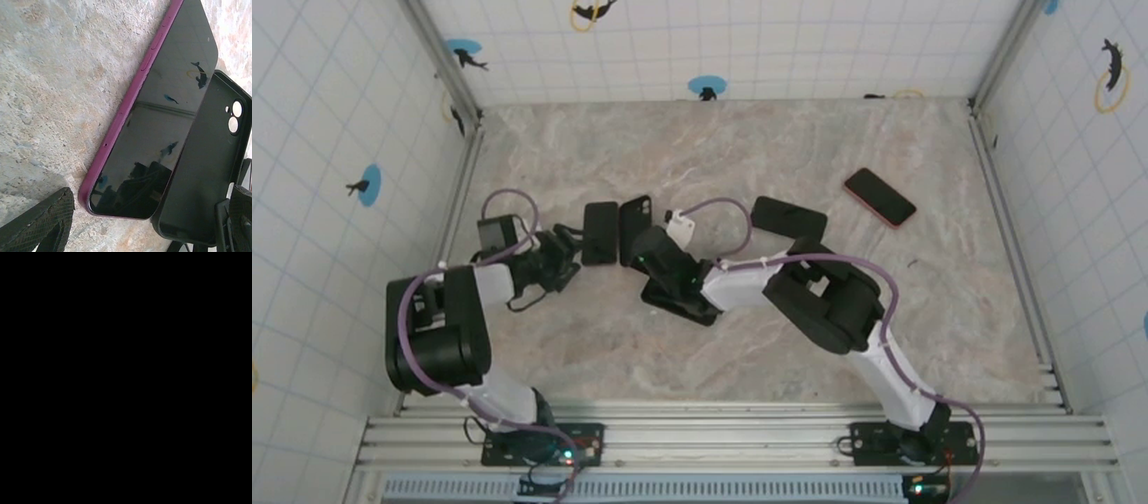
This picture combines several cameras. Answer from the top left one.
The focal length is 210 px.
[request] Looking at this photo, what's the depth of the empty black phone case at pixel (x=207, y=168), in cm? Tell me briefly.
[reply] That's 19.0 cm.
[request] To grab the empty black phone case at pixel (x=207, y=168), do I steer left or right? Tell me briefly.
[reply] Should be right.
